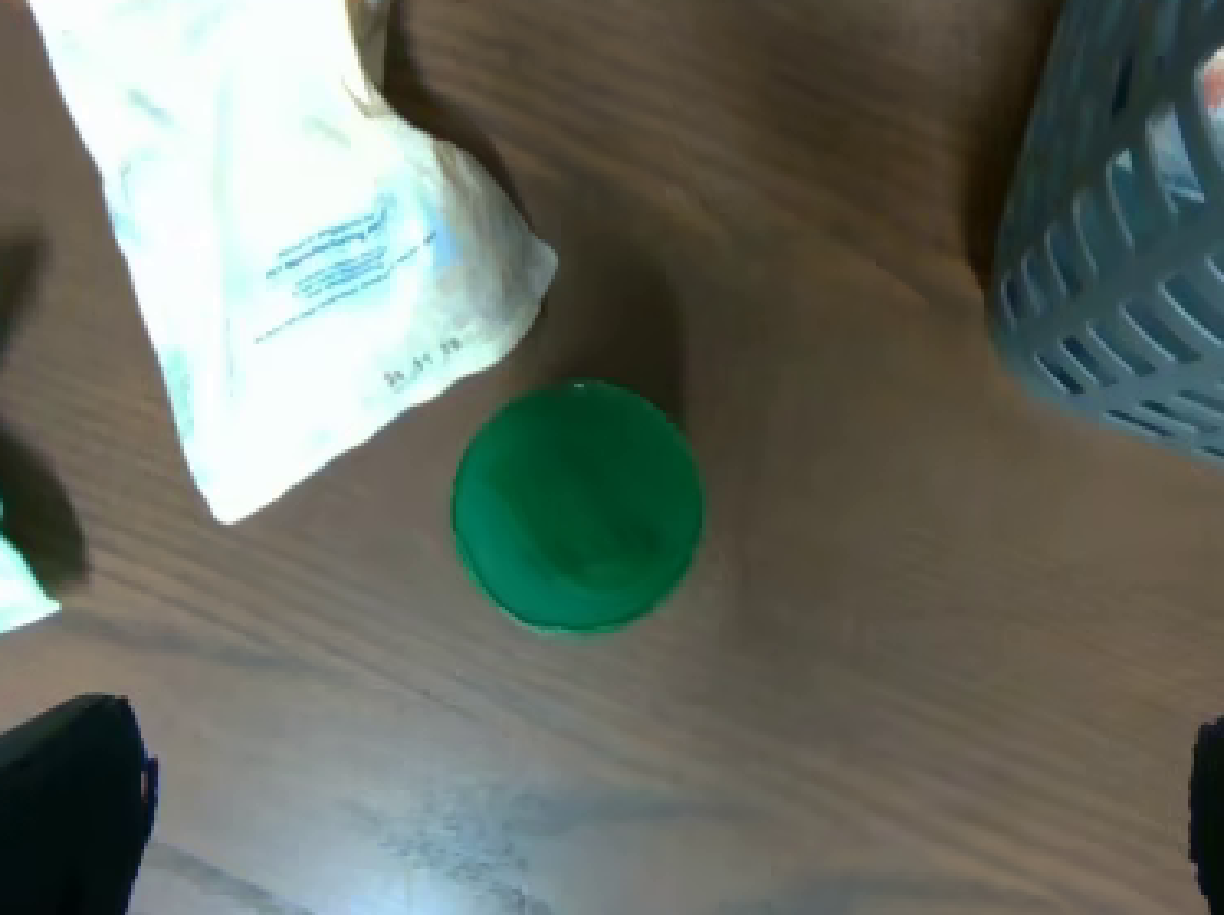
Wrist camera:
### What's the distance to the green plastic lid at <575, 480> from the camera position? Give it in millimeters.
The green plastic lid at <575, 480> has a depth from the camera of 274 mm.

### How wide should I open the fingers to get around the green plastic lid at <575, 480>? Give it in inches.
The breadth of the green plastic lid at <575, 480> is about 2.5 in.

